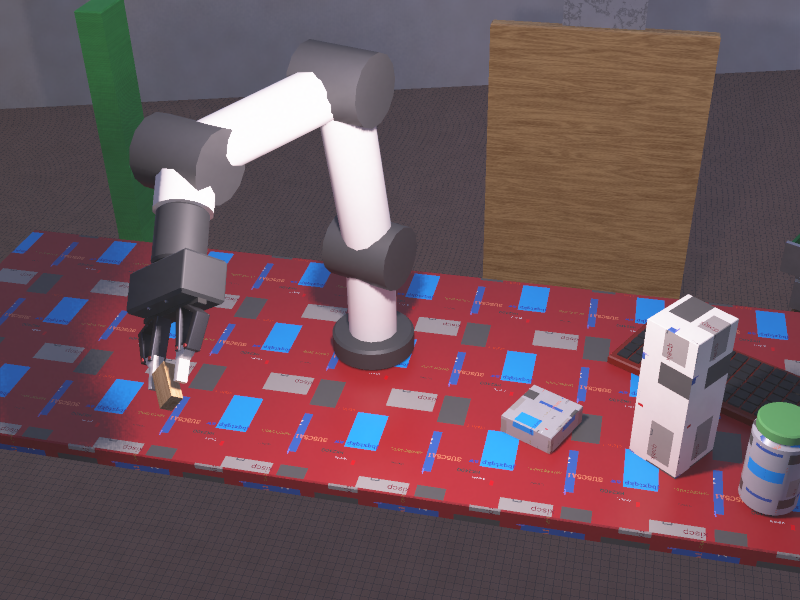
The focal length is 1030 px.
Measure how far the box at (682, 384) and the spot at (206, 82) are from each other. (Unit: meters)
3.81 meters
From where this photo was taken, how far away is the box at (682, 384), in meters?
1.22 meters
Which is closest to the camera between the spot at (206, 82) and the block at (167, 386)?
The block at (167, 386)
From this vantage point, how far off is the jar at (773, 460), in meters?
1.18 meters
